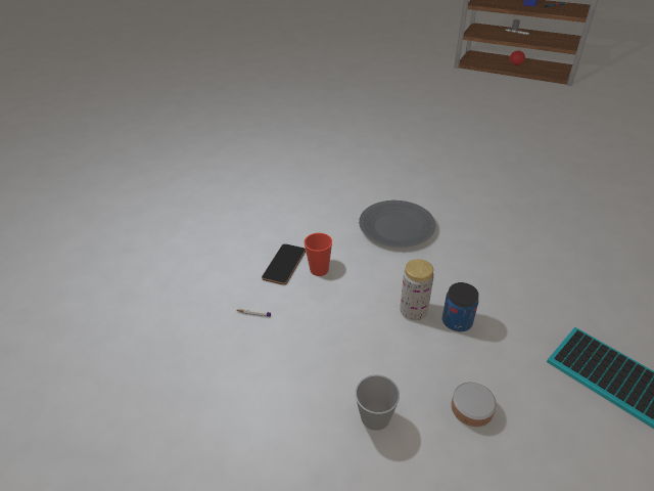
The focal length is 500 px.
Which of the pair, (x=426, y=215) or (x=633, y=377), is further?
(x=426, y=215)

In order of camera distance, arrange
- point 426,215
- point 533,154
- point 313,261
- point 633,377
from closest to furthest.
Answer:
point 633,377 → point 313,261 → point 426,215 → point 533,154

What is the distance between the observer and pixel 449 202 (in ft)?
5.168

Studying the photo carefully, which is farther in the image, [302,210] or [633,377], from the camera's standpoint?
[302,210]

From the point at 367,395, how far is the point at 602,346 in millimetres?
548

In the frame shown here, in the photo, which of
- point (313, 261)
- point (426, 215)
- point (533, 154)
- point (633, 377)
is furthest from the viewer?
point (533, 154)

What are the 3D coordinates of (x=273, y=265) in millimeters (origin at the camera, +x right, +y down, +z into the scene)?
(-145, 54, 1358)

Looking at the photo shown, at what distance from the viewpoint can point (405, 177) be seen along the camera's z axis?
5.534 ft

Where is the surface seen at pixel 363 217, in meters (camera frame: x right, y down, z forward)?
(0.108, -0.084, 1.495)

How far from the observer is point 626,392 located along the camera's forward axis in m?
1.031

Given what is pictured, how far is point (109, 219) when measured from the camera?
1.545 m

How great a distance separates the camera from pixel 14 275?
4.468 feet

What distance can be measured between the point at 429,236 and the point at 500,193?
1.153 feet

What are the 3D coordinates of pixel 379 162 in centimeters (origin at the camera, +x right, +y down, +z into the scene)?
(18.5, -29.3, 176.4)

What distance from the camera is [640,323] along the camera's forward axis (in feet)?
3.898

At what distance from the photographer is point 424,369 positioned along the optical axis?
1103 mm

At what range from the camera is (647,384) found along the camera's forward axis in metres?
1.044

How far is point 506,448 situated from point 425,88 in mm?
1667

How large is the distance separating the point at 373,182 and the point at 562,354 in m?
0.806

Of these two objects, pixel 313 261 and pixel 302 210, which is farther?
pixel 302 210

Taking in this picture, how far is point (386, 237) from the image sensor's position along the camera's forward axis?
4.733ft

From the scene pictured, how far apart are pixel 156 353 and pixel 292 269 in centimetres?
39.9

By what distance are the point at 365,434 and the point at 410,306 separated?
31.9 centimetres
